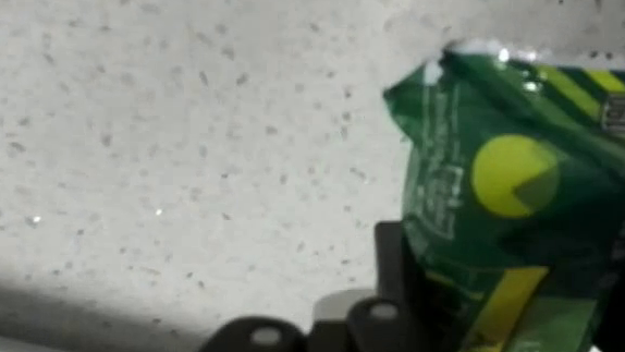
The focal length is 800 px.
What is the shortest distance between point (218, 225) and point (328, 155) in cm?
3.6

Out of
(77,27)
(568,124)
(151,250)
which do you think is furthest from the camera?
(151,250)

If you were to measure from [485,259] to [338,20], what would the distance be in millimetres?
73

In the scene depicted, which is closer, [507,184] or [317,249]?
[507,184]

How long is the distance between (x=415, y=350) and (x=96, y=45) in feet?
0.358

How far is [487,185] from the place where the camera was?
0.431ft

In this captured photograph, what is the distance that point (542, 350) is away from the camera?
0.146m

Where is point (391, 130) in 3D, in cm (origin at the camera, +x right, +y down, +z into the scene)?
(2.0, -1.1, 19.9)

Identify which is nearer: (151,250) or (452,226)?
(452,226)

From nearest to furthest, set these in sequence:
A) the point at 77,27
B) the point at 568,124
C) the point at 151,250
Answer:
the point at 568,124, the point at 77,27, the point at 151,250

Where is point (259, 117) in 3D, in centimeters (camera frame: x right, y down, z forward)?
(-1.3, -1.4, 19.6)

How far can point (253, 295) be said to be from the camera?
226 mm

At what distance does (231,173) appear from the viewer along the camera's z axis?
0.669 ft

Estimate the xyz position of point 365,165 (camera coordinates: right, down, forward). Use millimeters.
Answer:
(14, -3, 205)

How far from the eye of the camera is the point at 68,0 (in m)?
0.178

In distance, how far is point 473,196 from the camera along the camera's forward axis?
0.433 feet

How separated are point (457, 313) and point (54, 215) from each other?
115 mm

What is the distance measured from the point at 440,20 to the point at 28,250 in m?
0.122

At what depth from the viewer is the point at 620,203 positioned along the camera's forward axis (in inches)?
5.13

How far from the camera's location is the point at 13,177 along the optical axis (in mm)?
201

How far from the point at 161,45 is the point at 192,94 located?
0.014 metres

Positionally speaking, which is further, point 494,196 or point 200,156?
point 200,156

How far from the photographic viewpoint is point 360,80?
0.629 ft
